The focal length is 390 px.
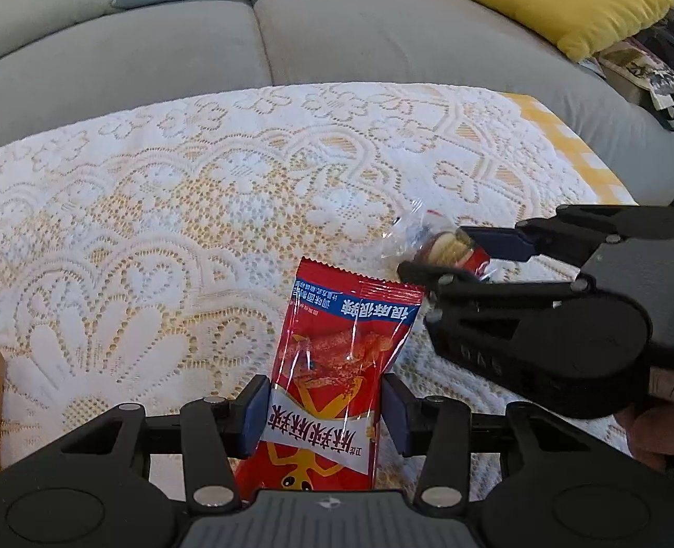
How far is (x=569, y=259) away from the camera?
0.566ft

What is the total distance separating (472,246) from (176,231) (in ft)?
0.607

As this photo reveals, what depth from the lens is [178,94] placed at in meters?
0.374

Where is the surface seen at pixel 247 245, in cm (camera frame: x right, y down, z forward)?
(-5.5, -1.8, 23.6)

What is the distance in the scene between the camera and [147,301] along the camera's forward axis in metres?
0.207

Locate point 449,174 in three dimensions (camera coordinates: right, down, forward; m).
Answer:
(0.092, -0.082, 0.302)

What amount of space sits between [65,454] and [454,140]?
35.9 cm

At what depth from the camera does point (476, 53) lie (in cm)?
50.0

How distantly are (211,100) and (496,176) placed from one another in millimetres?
278

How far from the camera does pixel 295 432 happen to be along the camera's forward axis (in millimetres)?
135

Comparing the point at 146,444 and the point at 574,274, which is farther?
the point at 574,274

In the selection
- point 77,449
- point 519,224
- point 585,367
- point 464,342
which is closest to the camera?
point 77,449

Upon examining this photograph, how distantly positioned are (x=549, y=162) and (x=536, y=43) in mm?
467

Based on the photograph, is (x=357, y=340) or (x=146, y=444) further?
(x=357, y=340)

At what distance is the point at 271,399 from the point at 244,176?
18.8 centimetres

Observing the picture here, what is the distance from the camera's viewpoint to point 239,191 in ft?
0.868

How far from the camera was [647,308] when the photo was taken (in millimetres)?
98

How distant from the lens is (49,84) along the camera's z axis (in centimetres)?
39.0

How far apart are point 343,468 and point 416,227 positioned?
0.515 ft

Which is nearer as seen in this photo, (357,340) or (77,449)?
(77,449)

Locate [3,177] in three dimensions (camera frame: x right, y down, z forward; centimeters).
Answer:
(-32.5, -10.0, 26.7)

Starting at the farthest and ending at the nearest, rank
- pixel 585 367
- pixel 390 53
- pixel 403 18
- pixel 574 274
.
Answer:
pixel 403 18, pixel 390 53, pixel 574 274, pixel 585 367

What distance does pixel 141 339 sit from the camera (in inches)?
7.58
